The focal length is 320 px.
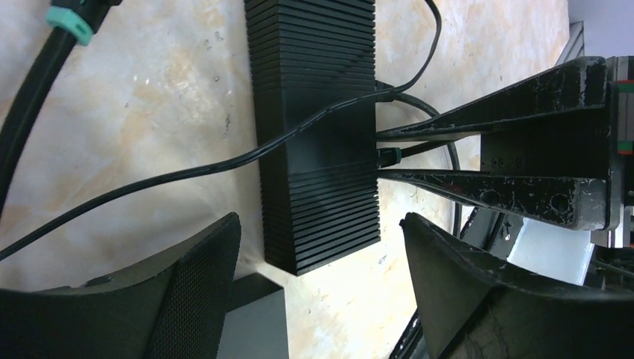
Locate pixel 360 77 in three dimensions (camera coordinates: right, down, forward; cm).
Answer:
(2.1, -5.5, 17.5)

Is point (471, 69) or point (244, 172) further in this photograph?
point (471, 69)

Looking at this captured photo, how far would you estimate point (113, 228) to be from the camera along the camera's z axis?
0.127 m

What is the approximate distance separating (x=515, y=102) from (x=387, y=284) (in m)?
0.162

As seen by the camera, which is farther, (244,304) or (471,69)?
(471,69)

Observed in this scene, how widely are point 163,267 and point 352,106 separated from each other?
12.2cm

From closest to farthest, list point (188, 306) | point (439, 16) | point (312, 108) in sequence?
point (188, 306), point (312, 108), point (439, 16)

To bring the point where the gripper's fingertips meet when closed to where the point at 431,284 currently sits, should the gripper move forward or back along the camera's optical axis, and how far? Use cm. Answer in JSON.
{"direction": "back", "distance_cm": 3.9}

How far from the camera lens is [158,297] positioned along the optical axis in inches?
2.89

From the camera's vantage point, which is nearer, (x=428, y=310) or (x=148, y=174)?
(x=428, y=310)

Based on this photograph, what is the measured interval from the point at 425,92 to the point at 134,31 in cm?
21.2

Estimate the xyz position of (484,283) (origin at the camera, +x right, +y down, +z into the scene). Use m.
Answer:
(0.038, 0.024, 0.075)

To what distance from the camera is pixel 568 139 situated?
0.483 ft

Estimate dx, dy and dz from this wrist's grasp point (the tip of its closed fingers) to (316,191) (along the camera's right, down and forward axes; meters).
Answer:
(-0.003, -0.013, 0.013)

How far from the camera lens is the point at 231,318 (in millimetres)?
138

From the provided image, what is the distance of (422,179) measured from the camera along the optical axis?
0.625ft

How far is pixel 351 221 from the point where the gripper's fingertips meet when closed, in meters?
0.035

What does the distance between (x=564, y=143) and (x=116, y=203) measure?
19.8 cm

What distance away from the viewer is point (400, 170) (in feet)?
0.657

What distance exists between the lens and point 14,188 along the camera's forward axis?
10.7 centimetres

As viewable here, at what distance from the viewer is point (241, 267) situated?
16.7 centimetres

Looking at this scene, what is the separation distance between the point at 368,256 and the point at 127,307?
19.1 cm

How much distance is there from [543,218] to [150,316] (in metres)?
0.155

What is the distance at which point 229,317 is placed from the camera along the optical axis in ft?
0.450

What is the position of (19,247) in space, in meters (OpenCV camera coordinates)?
(-0.102, 0.023, 0.108)

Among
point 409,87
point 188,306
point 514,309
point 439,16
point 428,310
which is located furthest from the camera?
point 439,16

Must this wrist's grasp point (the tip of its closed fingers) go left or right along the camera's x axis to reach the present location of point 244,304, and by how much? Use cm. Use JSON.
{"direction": "left", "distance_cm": 3.4}
